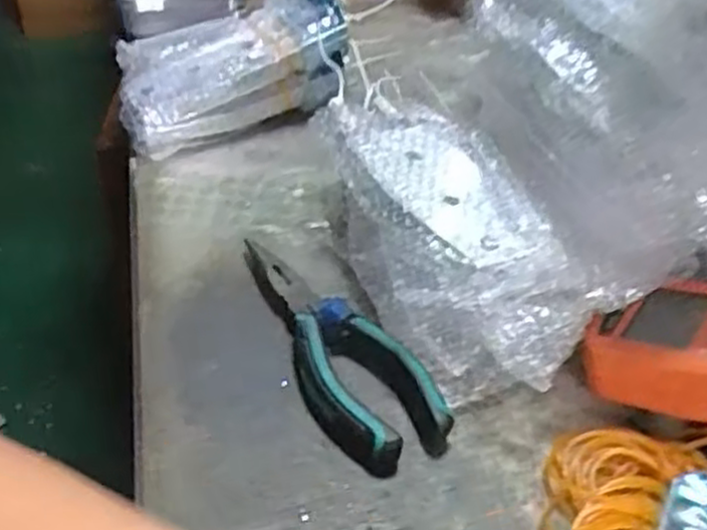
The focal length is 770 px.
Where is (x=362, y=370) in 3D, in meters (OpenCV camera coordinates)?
(0.004, 0.053, 0.386)

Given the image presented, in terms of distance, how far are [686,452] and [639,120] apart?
0.14 m

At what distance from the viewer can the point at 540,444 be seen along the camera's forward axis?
14.44 inches

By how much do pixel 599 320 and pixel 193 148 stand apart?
278mm

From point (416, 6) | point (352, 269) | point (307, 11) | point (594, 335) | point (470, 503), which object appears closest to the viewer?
point (470, 503)

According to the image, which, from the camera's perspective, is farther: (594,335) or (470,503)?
(594,335)

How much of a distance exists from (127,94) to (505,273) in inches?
11.19

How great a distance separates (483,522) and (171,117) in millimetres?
315

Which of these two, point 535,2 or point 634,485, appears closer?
point 634,485

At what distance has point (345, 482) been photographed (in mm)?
339

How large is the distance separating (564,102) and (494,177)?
5.3cm

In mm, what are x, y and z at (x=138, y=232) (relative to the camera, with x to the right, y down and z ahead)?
(-128, -19, 448)

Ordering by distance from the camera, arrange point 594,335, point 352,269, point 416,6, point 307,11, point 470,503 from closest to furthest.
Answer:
point 470,503 < point 594,335 < point 352,269 < point 307,11 < point 416,6

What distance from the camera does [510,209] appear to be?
39.3 centimetres

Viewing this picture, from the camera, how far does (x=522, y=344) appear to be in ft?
1.17

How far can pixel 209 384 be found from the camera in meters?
0.37

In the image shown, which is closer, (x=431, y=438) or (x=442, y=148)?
(x=431, y=438)

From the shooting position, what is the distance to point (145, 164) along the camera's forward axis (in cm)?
49.6

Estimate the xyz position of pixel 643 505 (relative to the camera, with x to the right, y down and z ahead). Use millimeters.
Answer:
(119, 100, 333)

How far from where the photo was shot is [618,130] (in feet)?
1.17

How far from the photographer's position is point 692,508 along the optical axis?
0.33 metres

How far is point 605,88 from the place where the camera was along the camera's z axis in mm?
361

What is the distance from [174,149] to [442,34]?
281mm
